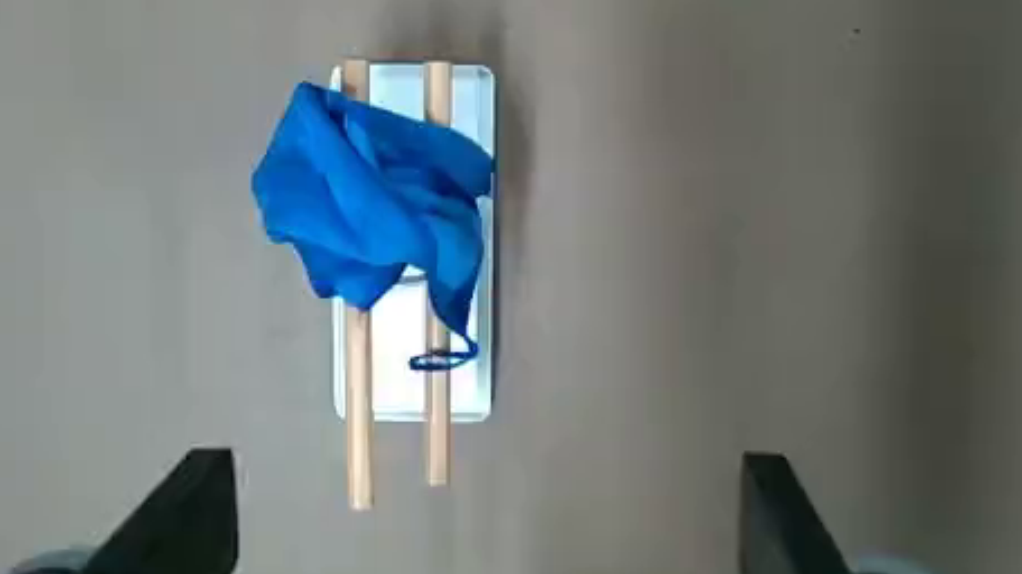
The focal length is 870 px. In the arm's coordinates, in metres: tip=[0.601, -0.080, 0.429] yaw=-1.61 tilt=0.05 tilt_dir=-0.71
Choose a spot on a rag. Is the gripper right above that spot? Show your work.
Rag: at (368, 198)
Going straight down, the gripper lands at: (517, 205)
Gap right in the picture ~ -0.067 m
Gap up in the picture ~ 0.023 m
Picture right, in the arm's axes = (cos(yaw), sin(yaw)) = (cos(-1.61), sin(-1.61)) = (-0.039, -0.999)
Picture up, in the arm's axes = (-sin(yaw), cos(yaw)) = (0.999, -0.039)
Move = gap right * picture right + gap up * picture up = -0.067 * (-0.039, -0.999) + 0.023 * (0.999, -0.039) = (0.026, 0.066) m
Target = tip + move = (0.601, -0.080) + (0.026, 0.066) = (0.627, -0.014) m
Distance to move = sqrt(0.026**2 + 0.066**2) = 0.071 m
Lined up (within 0.02 m)? 0.071 >= 0.02, so no
